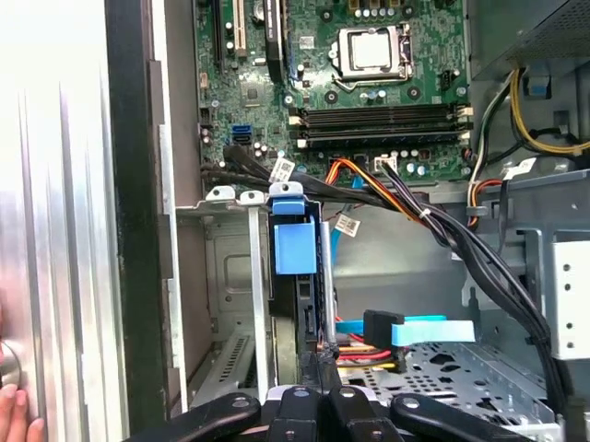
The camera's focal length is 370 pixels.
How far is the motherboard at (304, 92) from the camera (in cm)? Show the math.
True size ≈ 24.3 cm
Endpoints: (198, 92), (467, 92)
Size in pixels = 467 - 198 = 269 px
Depth = focal length * true size / size in pixels = 370 * 24.3 / 269 = 33.4 cm
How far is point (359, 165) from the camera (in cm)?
30.6
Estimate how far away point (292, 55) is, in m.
0.326
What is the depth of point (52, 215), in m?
0.346
